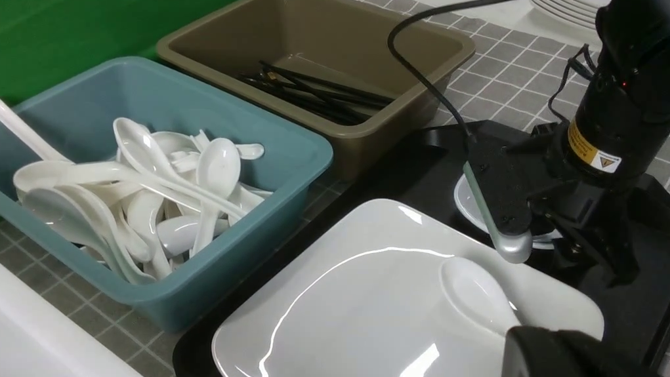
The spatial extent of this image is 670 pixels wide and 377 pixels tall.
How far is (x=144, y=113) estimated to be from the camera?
66.1 centimetres

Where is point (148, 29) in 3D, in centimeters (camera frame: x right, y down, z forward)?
(-21.1, -18.0, 68.0)

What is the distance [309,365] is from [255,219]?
0.119 meters

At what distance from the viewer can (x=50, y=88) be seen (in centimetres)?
60.7

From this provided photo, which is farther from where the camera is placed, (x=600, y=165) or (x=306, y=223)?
(x=306, y=223)

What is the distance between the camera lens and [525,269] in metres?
0.493

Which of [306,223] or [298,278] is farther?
[306,223]

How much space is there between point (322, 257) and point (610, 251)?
0.228 metres

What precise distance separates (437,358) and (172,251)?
0.236 metres

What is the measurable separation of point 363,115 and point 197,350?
346mm

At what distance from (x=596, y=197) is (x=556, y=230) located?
0.050 metres

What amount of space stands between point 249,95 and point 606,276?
0.357 metres

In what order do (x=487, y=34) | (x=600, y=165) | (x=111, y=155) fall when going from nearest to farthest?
(x=600, y=165)
(x=111, y=155)
(x=487, y=34)

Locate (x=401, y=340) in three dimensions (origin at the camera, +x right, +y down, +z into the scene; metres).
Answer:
(0.052, 0.120, 0.463)

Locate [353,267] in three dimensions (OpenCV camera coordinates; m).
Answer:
(0.016, 0.069, 0.513)

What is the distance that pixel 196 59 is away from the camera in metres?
0.708

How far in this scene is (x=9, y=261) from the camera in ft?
1.815

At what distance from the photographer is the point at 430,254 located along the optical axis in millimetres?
521

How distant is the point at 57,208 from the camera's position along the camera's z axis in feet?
1.700

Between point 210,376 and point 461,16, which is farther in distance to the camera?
point 461,16

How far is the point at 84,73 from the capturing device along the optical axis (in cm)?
62.8

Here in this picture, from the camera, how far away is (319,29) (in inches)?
30.55

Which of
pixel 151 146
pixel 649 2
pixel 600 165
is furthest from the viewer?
pixel 151 146
